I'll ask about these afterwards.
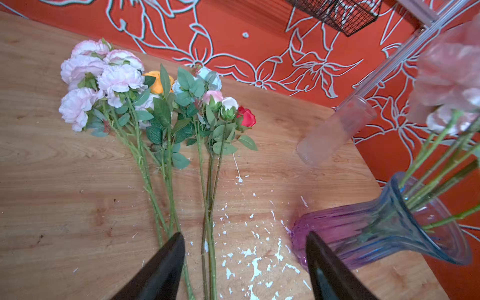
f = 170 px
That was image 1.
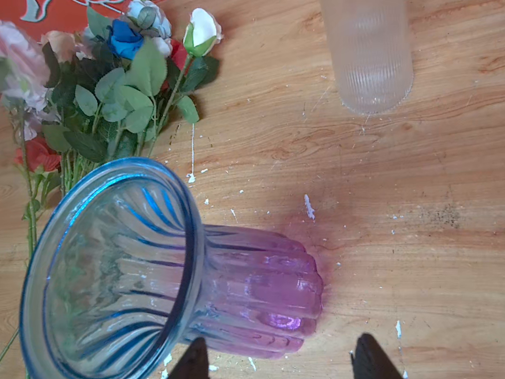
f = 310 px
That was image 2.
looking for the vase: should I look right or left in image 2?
left

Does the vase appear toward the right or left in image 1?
right

